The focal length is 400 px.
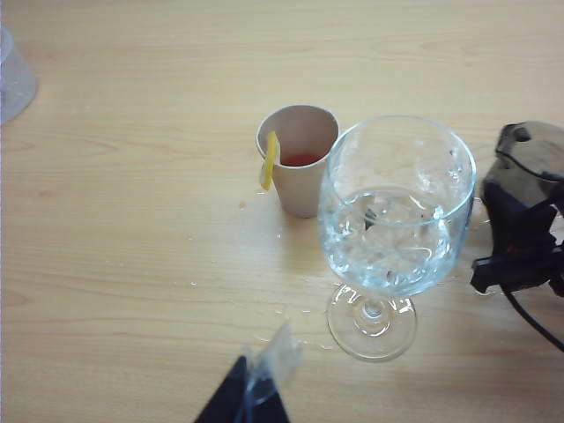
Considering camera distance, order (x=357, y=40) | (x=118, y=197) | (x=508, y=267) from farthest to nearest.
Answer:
(x=357, y=40) → (x=118, y=197) → (x=508, y=267)

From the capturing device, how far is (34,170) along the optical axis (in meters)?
0.485

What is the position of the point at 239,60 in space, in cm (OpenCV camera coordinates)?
(-7.1, -21.4, 56.4)

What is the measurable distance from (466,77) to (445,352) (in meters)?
0.343

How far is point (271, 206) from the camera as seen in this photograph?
0.418 metres

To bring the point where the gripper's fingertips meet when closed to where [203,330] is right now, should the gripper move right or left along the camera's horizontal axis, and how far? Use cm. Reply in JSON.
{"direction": "left", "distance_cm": 6.7}

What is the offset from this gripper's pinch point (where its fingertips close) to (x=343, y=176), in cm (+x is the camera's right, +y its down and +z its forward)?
(3.6, -5.6, 10.4)

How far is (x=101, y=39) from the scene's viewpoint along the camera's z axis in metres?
0.632

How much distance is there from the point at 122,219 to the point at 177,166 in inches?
3.37

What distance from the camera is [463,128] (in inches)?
17.73

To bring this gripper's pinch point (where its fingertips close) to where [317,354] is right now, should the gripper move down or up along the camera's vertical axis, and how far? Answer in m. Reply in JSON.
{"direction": "down", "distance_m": 0.079}

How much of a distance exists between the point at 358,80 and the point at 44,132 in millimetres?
411

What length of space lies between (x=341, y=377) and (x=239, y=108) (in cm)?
34.0

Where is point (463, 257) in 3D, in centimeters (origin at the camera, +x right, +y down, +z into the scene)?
(15.8, 4.1, 36.4)

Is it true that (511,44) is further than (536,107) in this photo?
Yes

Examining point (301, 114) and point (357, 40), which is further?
point (357, 40)

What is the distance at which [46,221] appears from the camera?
439mm

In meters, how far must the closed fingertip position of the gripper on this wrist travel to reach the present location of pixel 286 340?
0.254

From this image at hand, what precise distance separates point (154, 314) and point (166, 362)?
0.047m

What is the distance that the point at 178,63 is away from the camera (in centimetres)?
57.4

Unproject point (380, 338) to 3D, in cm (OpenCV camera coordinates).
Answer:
(7.5, 10.4, 33.1)

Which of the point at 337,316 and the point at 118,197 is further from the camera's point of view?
the point at 118,197

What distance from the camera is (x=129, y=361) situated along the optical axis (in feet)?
1.127

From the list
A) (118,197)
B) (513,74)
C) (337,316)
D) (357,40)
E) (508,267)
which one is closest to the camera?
(508,267)

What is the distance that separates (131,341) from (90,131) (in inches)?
11.55

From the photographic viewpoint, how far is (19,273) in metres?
0.405

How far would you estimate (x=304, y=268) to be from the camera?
14.76 inches
